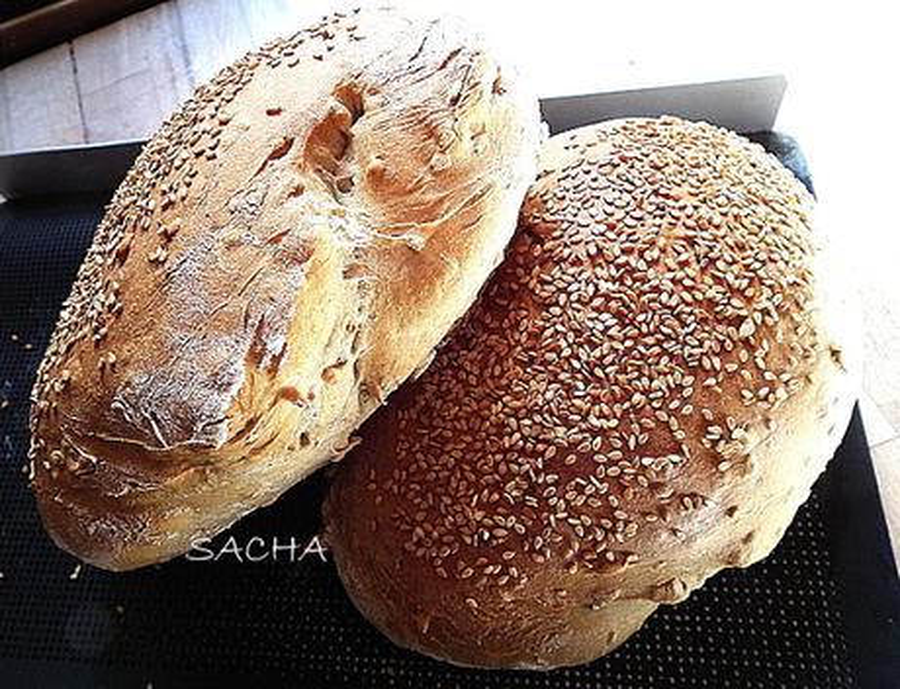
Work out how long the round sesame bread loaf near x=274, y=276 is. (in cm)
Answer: ~17.0 centimeters.
